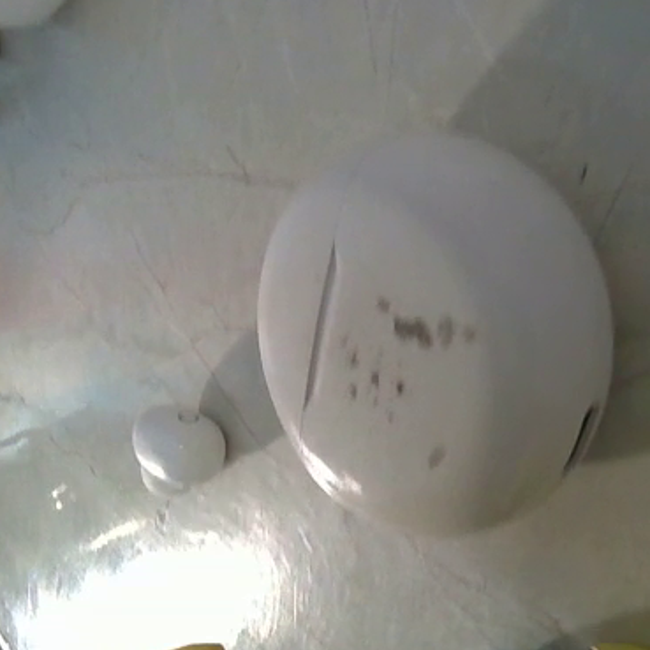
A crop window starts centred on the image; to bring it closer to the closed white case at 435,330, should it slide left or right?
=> right
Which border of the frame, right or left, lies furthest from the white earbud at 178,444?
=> right
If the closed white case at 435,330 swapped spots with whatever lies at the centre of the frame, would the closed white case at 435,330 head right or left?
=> left
